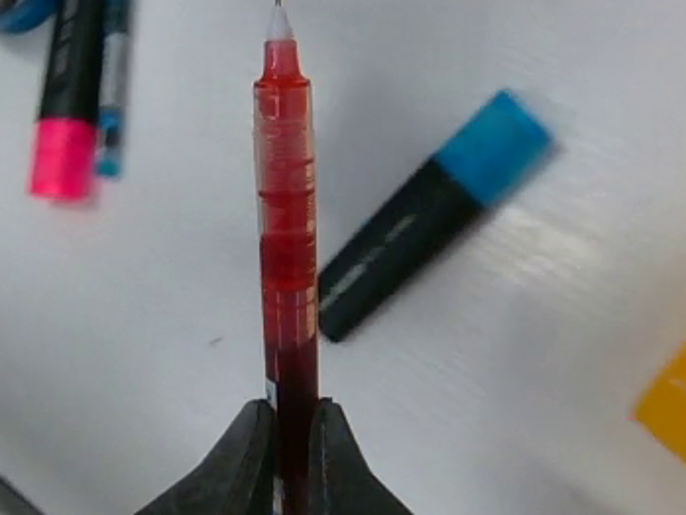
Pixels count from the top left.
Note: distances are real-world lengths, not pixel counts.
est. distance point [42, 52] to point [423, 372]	23 cm.
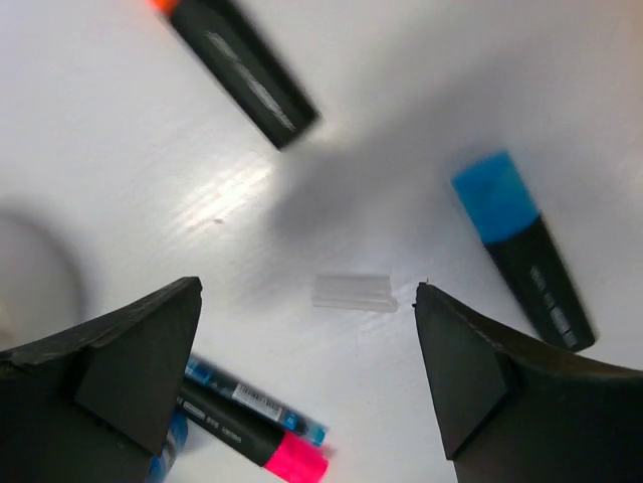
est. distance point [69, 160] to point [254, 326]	13 cm.
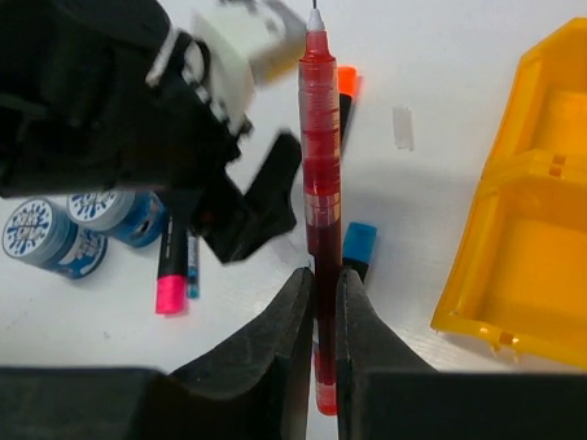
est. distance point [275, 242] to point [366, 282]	10 cm.
